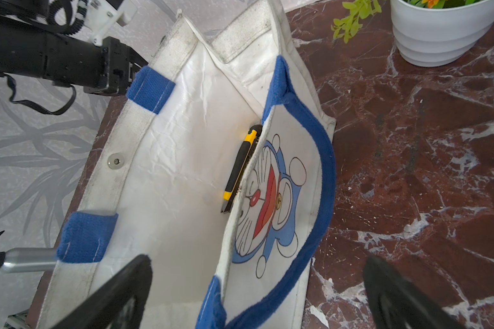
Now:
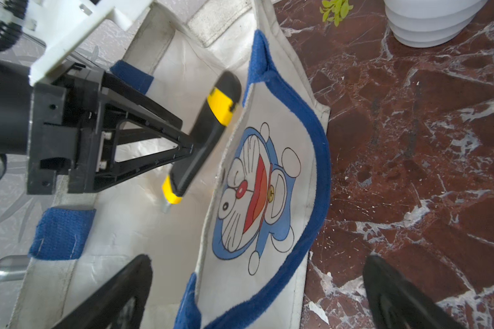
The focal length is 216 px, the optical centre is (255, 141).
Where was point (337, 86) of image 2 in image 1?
[343, 99]
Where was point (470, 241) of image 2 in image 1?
[465, 255]
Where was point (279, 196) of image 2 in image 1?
[286, 204]
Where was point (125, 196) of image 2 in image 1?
[143, 198]
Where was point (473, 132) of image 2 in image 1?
[472, 151]
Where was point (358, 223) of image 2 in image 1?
[359, 233]
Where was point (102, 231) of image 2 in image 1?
[121, 231]
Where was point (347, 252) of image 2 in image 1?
[348, 260]
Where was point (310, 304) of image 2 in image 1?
[311, 308]
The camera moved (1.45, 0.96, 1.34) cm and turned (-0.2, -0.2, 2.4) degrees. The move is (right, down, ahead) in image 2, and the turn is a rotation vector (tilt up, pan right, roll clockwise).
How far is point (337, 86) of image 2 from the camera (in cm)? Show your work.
In image 1: (343, 99)
Lens distortion: small
Corrected for the turn = (343, 99) rotated by (0.2, 0.2, -2.4) degrees = (342, 94)
Disparity in y = 94 - 86 = 8 px, too small to triangulate
Depth ≈ 36.1 cm
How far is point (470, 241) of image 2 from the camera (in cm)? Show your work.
In image 1: (465, 255)
Lens distortion: small, but non-square pixels can throw off triangulation
Depth ≈ 22.7 cm
